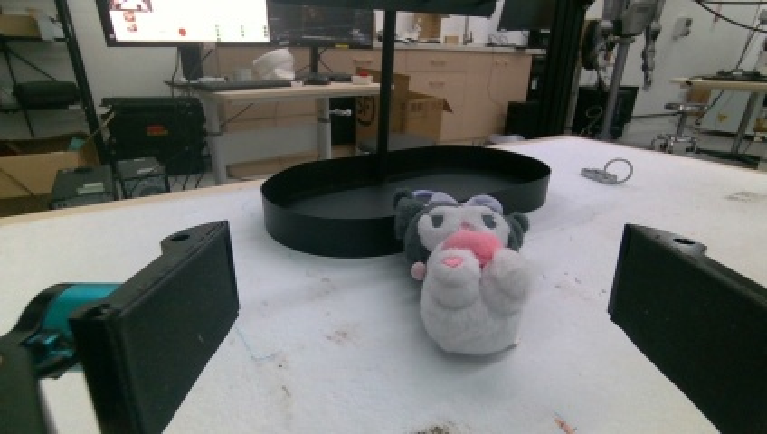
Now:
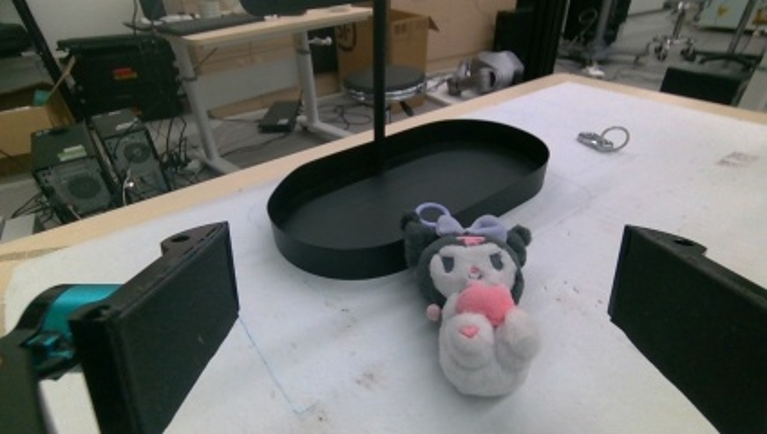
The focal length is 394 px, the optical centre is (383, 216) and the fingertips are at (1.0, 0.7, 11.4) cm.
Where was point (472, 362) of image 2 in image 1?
[454, 298]
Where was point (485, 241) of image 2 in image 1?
[478, 205]
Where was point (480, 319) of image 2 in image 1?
[465, 252]
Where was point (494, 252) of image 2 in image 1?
[487, 213]
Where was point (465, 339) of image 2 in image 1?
[448, 268]
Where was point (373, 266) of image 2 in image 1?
[362, 244]
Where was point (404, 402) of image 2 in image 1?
[377, 358]
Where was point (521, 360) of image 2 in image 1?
[511, 300]
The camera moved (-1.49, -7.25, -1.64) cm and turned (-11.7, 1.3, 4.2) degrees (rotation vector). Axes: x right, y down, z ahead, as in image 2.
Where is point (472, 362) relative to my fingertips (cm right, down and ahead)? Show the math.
Same point in image 1: (454, 298)
Lens distortion: small
Without the rotation = (454, 298) rotated by (11.7, -1.3, -4.2) degrees = (446, 211)
Disparity in y = 211 - 362 = -151 px
Pixels from centre = 211 - 216 = -5 px
Depth = (focal length * move down - pixels from centre * move ahead) / disparity = (394 * (-7.25) - (-5) * (-1.64)) / (-151) = (-2856.5 - 8.2) / (-151) = -2864.7 / (-151) = 19.0 cm
Right of the camera = (x - centre x) * depth / focal length = (472 - 383) * 19.0 / 394 = 4.3 cm
Down from the camera = (y - centre y) * depth / focal length = (362 - 216) * 19.0 / 394 = 7.0 cm
Offset = (right, down, depth) - fingertips = (4.3, 7.0, 19.0) - (1.0, 0.7, 11.4) = (3.3, 6.3, 7.6) cm
Between the fingers? no
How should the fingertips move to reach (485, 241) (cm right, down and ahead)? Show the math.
Same point in image 1: (478, 205)
Lens distortion: small
Without the rotation = (478, 205) rotated by (11.7, -1.3, -4.2) degrees = (467, 116)
Disparity in y = 116 - 241 = -125 px
Pixels from centre = 116 - 216 = -100 px
Depth = (focal length * move down - pixels from centre * move ahead) / disparity = (394 * (-7.25) - (-100) * (-1.64)) / (-125) = (-2856.5 - 164) / (-125) = -3020.5 / (-125) = 24.2 cm
Right of the camera = (x - centre x) * depth / focal length = (485 - 383) * 24.2 / 394 = 6.3 cm
Down from the camera = (y - centre y) * depth / focal length = (241 - 216) * 24.2 / 394 = 1.5 cm
Offset = (right, down, depth) - fingertips = (6.3, 1.5, 24.2) - (1.0, 0.7, 11.4) = (5.3, 0.8, 12.8) cm
Between the fingers? no
